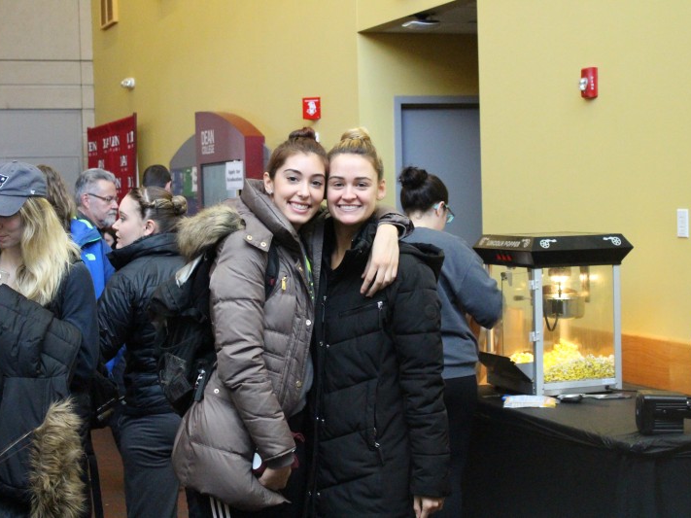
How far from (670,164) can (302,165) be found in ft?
7.54

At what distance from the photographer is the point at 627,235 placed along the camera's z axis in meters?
4.80

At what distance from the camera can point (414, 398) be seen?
9.46 feet

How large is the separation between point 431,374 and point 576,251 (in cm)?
153

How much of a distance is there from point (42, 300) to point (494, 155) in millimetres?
3211

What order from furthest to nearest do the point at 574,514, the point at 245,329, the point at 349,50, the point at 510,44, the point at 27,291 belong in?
the point at 349,50 > the point at 510,44 > the point at 574,514 > the point at 27,291 > the point at 245,329

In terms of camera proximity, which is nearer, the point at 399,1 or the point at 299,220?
the point at 299,220

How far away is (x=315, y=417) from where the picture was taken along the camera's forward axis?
9.62ft

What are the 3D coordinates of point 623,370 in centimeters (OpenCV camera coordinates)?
(133, 54, 483)

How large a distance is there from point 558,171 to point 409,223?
2.41m

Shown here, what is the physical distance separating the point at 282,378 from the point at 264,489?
30 centimetres

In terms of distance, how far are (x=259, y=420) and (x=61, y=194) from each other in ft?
7.43

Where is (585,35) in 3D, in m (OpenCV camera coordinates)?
(1.19, -1.11, 5.00)

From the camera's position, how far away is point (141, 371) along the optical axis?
4015 mm

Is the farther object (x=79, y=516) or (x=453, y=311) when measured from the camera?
(x=453, y=311)

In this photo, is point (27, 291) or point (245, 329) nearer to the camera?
point (245, 329)

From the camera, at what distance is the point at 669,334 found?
4.59 metres

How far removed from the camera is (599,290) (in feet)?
14.3

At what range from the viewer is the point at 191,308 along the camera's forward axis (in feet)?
9.34

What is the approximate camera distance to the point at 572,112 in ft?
16.8

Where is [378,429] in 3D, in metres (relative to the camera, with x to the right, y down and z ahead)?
(0.10, 0.49, 2.89)

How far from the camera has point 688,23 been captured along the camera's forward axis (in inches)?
173

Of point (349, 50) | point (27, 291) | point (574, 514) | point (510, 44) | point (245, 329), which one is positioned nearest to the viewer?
point (245, 329)
